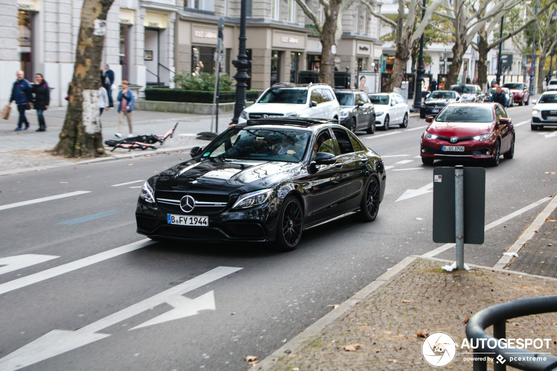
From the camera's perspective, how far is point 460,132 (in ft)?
54.9

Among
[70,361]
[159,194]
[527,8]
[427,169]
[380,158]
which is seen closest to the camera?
[70,361]

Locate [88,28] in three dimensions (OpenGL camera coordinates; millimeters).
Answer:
(-4435, 3668, -16219)

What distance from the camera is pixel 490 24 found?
5306 cm

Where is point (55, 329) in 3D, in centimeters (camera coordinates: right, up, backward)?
(-172, -111, -536)

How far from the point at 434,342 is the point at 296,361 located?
98 centimetres

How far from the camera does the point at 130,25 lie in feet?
113

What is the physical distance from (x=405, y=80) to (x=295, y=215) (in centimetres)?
5427

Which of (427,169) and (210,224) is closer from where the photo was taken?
(210,224)

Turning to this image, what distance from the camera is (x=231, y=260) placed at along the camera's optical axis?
7.64m

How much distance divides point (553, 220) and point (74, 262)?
6507 mm

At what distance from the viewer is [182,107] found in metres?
30.4

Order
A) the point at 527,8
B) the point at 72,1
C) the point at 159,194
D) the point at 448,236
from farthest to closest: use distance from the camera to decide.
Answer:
the point at 527,8, the point at 72,1, the point at 159,194, the point at 448,236

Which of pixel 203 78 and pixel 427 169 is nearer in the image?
pixel 427 169

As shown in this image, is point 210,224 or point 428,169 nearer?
point 210,224

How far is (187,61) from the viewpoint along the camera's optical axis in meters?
40.7

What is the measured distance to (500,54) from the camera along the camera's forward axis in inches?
2896

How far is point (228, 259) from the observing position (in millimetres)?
7656

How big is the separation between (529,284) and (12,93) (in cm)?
1841

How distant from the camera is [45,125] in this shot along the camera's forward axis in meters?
22.4

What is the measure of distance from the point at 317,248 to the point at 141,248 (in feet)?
6.84

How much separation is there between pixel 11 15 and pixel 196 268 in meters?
22.9

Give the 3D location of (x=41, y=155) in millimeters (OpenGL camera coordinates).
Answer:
(-5666, 719, -16641)
